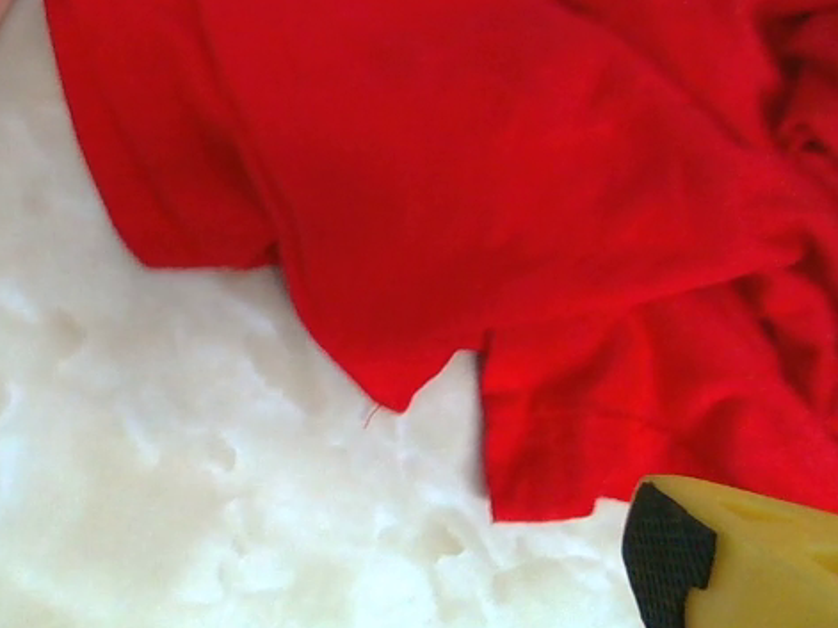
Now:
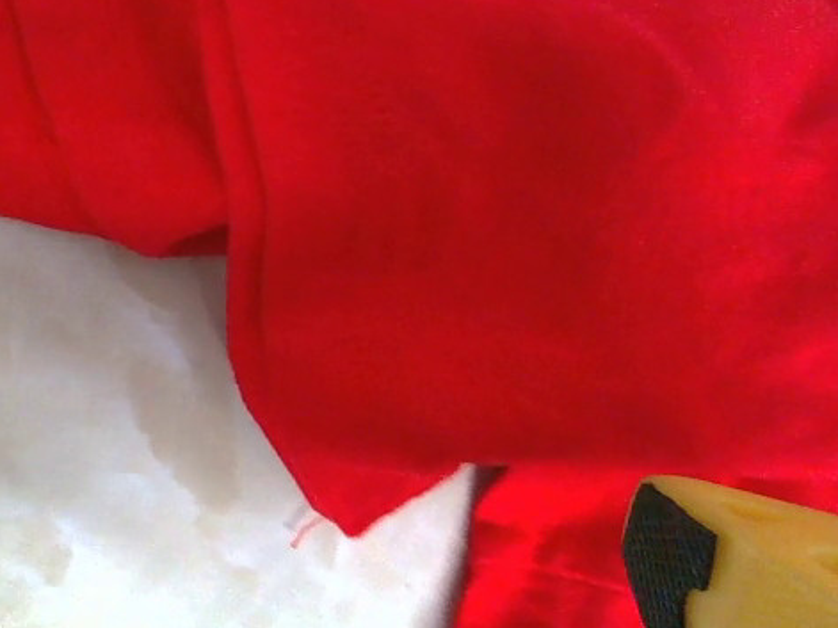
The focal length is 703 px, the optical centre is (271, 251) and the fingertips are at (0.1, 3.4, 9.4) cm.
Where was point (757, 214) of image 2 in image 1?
[573, 160]
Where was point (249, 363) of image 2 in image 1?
[308, 310]
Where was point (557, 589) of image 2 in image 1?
[546, 425]
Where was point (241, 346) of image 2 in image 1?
[299, 304]
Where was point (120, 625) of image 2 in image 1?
[273, 491]
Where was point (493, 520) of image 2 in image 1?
[494, 391]
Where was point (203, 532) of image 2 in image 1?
[308, 429]
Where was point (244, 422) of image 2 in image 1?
[317, 356]
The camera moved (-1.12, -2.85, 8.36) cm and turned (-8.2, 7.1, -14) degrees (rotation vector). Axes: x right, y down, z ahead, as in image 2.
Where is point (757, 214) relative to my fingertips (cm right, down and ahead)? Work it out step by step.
Match in image 1: (573, 160)
Lens distortion: small
Without the rotation = (573, 160) rotated by (8.2, -7.1, 14) degrees = (505, 127)
Disparity in x = 505 - 757 = -252 px
Pixels from centre = 505 - 271 = 234 px
Depth = (focal length * move right - pixels from centre * move ahead) / disparity = (703 * (-1.12) - 234 * 8.36) / (-252) = (-787.36 - 1956.24) / (-252) = -2743.6 / (-252) = 10.9 cm
Right of the camera = (x - centre x) * depth / focal length = (757 - 271) * 10.9 / 703 = 7.5 cm
Down from the camera = (y - centre y) * depth / focal length = (214 - 251) * 10.9 / 703 = -0.6 cm
Offset = (right, down, depth) - fingertips = (7.5, -0.6, 10.9) - (0.1, 3.4, 9.4) = (7.4, -4.0, 1.5) cm
Between the fingers? no
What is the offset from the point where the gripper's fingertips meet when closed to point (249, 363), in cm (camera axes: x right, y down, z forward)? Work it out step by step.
Match in image 1: (308, 310)
Lens distortion: small
Without the rotation = (308, 310) rotated by (8.2, -7.1, 14) degrees = (218, 207)
Disparity in y = 207 - 363 = -156 px
Pixels from centre = 207 - 251 = -44 px
Depth = (focal length * move down - pixels from centre * move ahead) / disparity = (703 * (-2.85) - (-44) * 8.36) / (-156) = (-2003.55 - (-367.84)) / (-156) = -1635.71 / (-156) = 10.5 cm
Right of the camera = (x - centre x) * depth / focal length = (249 - 271) * 10.5 / 703 = -0.3 cm
Down from the camera = (y - centre y) * depth / focal length = (363 - 251) * 10.5 / 703 = 1.7 cm
Offset = (right, down, depth) - fingertips = (-0.3, 1.7, 10.5) - (0.1, 3.4, 9.4) = (-0.4, -1.7, 1.1) cm
Between the fingers? no
